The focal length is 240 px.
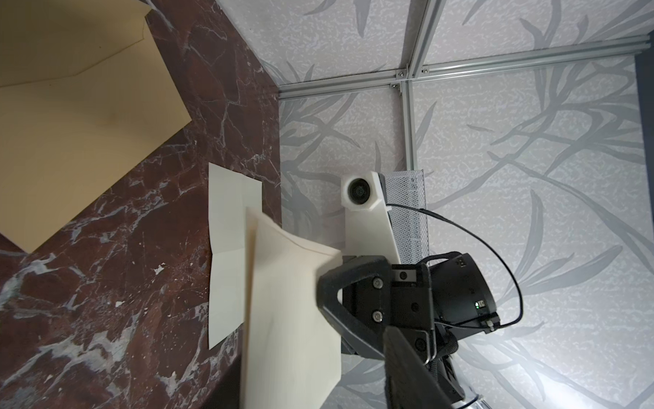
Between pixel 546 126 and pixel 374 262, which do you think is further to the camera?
pixel 546 126

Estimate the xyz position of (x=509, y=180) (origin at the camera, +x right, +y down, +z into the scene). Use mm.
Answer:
(501, -63, 670)

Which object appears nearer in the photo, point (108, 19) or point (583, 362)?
point (108, 19)

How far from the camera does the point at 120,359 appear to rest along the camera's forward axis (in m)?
0.23

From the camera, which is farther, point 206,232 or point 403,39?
point 403,39

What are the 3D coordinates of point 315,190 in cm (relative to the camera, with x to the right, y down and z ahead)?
(-3.7, -4.2, 76.1)

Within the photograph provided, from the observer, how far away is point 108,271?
8.84 inches

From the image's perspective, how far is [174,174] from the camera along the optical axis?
307 millimetres

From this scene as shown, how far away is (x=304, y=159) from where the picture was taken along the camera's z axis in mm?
769

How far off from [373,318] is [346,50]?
0.63 meters

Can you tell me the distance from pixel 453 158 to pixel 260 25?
0.58 metres

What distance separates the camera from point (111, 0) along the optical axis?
0.677ft

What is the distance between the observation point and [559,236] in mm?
644

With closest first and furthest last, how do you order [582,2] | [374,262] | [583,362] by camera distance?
[374,262] < [582,2] < [583,362]

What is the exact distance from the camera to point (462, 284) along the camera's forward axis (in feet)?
0.76

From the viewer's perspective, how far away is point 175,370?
0.966 feet

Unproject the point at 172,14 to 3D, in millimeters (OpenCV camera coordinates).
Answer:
(-199, -230, 314)

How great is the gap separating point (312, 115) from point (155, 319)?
0.64m

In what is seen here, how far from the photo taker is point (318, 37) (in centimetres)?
57.3

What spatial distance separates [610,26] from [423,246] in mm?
654

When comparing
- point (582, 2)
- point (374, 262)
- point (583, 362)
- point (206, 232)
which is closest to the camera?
point (374, 262)

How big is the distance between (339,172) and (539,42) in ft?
1.95

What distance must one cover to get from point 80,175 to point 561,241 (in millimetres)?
940
